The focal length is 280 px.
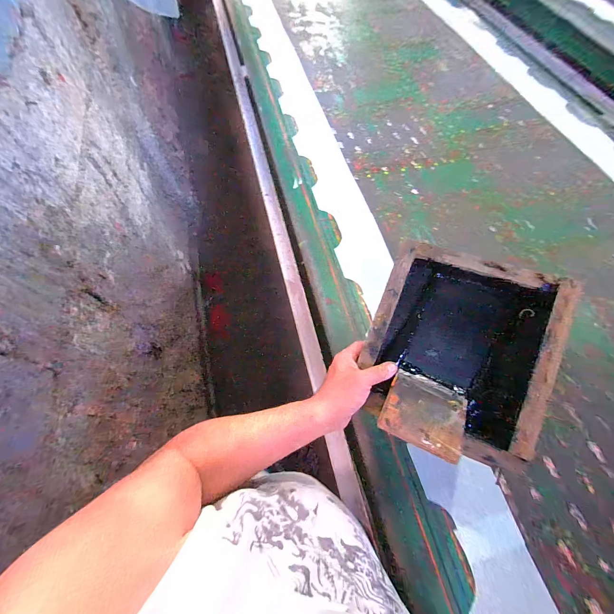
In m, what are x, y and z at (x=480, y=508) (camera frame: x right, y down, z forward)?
(0.303, 0.353, 0.483)

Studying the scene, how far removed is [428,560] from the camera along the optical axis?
45.5cm

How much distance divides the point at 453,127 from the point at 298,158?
21.46 inches

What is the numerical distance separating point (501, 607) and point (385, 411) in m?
0.38

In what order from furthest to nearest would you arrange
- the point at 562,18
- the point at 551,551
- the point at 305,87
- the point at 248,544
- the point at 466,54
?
the point at 562,18 → the point at 466,54 → the point at 305,87 → the point at 551,551 → the point at 248,544

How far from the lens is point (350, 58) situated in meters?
1.15

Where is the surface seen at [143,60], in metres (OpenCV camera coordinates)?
(-0.853, -1.288, 1.444)

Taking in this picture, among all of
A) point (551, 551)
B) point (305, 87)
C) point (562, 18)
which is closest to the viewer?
point (551, 551)

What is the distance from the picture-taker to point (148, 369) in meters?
0.79

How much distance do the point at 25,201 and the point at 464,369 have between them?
2.569 ft

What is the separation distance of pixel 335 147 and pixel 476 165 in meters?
0.46

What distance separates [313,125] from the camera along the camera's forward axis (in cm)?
95.7

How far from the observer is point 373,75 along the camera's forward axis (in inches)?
43.44

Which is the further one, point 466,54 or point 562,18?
point 562,18

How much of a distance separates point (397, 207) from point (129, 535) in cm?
84.6

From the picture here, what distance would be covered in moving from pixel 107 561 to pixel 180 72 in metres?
2.17

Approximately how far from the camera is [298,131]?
0.94 metres

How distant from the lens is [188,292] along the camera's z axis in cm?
124.7

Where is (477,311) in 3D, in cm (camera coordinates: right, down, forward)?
(25.5, 0.6, 41.4)

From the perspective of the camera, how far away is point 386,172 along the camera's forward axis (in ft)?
2.79

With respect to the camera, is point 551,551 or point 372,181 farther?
point 372,181

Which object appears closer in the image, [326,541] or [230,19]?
[326,541]

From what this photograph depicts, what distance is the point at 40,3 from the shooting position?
0.65 m
